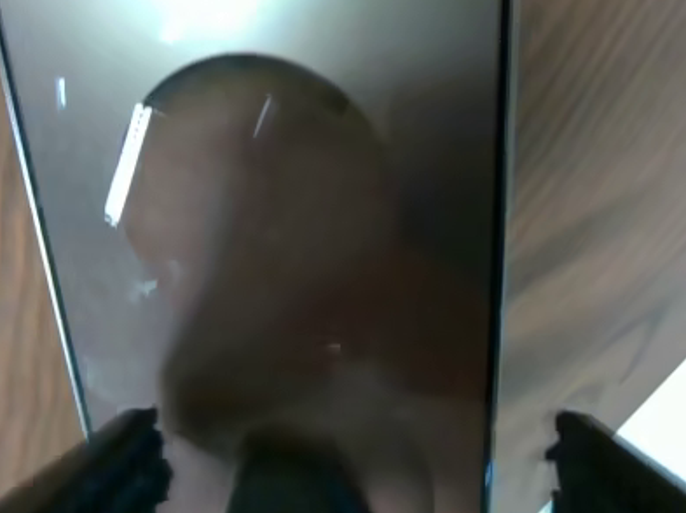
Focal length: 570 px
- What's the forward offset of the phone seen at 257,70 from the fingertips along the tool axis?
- 0.137 metres
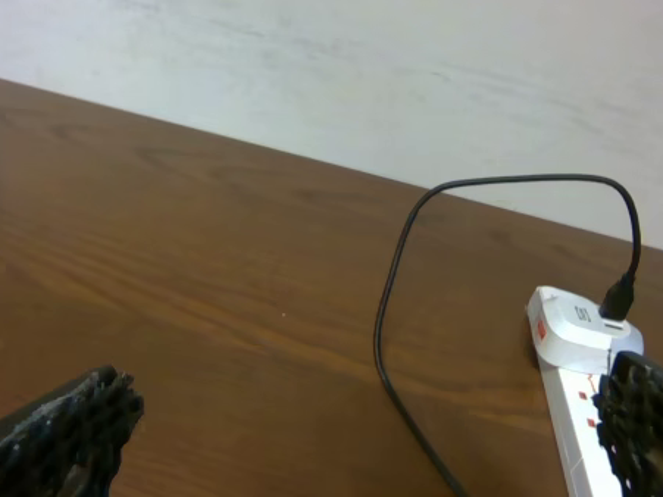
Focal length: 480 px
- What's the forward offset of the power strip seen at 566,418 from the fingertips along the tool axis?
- 0.158 metres
